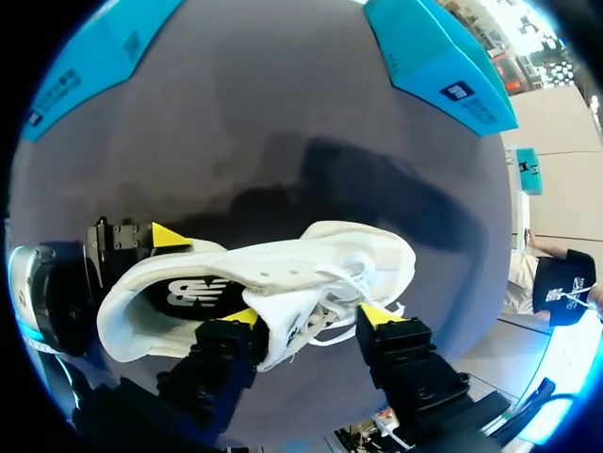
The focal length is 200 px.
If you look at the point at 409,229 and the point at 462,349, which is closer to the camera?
the point at 409,229

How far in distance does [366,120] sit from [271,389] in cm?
38.8

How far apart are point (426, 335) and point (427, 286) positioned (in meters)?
0.255

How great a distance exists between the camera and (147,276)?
0.297ft

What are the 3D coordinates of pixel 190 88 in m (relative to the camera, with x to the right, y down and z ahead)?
(-0.147, -0.170, 0.153)

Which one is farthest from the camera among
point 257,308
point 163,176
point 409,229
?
point 409,229

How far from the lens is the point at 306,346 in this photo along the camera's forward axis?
0.714ft

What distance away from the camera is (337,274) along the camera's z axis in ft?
0.375

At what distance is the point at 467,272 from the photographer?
336 millimetres

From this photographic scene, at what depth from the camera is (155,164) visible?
15.1 centimetres

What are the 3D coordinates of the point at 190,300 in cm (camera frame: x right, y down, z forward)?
(-10.5, 5.8, 13.7)

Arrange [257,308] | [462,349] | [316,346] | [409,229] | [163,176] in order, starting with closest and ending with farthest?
1. [257,308]
2. [163,176]
3. [316,346]
4. [409,229]
5. [462,349]

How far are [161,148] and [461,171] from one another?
491mm

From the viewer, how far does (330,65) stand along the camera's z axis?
208mm

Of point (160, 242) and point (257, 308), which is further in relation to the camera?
point (160, 242)

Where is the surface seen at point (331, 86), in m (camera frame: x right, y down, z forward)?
(0.022, -0.193, 0.210)

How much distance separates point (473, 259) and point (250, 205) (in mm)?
462

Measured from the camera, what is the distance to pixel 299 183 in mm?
205

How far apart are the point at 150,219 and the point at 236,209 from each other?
0.099 meters

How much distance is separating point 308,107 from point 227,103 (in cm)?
9.5

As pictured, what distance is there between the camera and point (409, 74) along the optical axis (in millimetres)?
206

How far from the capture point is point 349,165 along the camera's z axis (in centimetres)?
22.3

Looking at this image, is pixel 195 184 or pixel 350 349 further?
pixel 350 349
